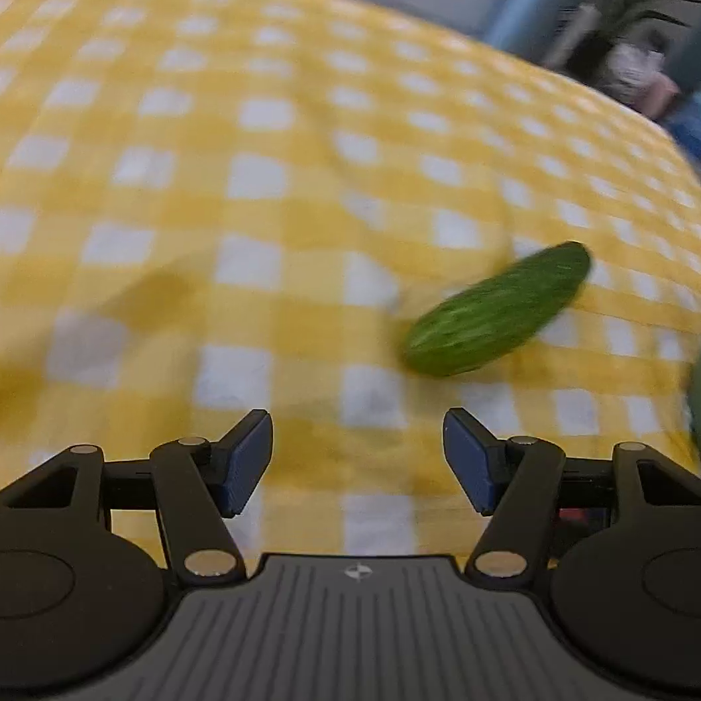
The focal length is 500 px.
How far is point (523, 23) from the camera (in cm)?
135.7
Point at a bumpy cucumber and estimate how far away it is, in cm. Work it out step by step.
Pixel: (495, 309)
Endpoints: (481, 280), (518, 348)
Size in pixels = sqrt((518 - 481)^2 + (348 - 280)^2) = 77 px
Real size ≈ 3.8 cm
Depth = focal length * real size / size in pixels = 500 * 3.8 / 77 = 24.7 cm
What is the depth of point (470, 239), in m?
0.295
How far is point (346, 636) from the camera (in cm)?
4.7
